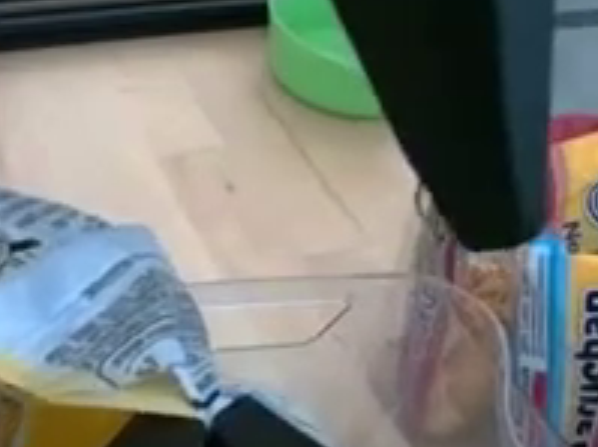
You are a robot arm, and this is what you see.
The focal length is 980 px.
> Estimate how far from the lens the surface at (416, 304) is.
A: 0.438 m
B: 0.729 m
A
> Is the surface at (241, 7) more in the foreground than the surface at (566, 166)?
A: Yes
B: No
B
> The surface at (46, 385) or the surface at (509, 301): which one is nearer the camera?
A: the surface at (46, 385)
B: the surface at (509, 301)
A
